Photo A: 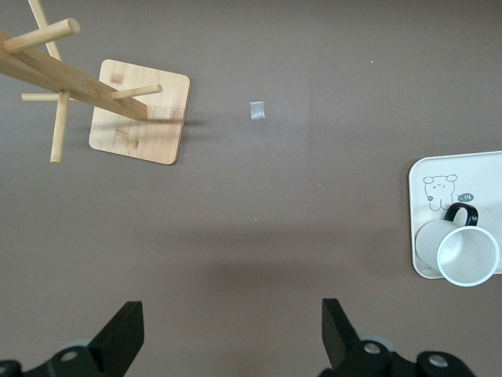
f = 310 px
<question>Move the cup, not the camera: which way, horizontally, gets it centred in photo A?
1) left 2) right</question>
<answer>1) left</answer>
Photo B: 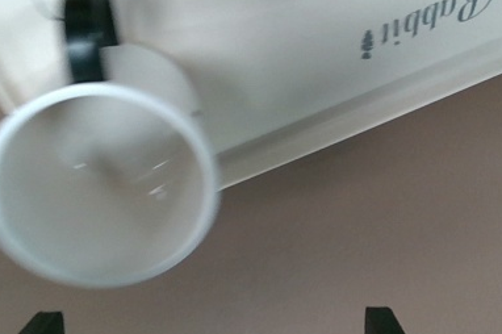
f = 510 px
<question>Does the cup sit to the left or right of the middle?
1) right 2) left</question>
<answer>2) left</answer>
